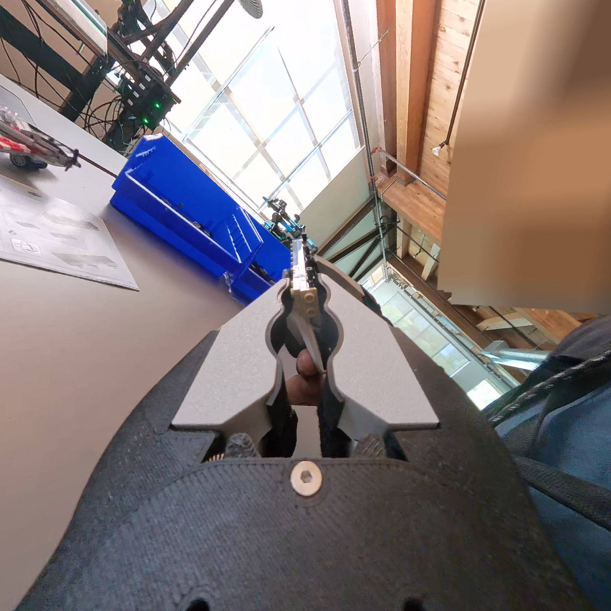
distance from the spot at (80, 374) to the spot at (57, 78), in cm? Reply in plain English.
Taking depth into account, the spot at (80, 374) and the spot at (57, 78) are 228 cm apart.
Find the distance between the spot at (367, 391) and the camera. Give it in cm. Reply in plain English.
The estimated depth of the spot at (367, 391) from the camera is 7 cm.
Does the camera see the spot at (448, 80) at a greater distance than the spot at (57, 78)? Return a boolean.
True
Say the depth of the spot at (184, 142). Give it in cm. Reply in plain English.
The camera sees the spot at (184, 142) at a depth of 267 cm.
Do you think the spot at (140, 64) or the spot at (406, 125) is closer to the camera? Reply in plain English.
Between the spot at (140, 64) and the spot at (406, 125), the lens is nearest to the spot at (140, 64).
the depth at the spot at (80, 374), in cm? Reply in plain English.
The spot at (80, 374) sits 16 cm from the camera.
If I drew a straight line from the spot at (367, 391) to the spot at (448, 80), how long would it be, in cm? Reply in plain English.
The Euclidean distance from the spot at (367, 391) to the spot at (448, 80) measures 437 cm.
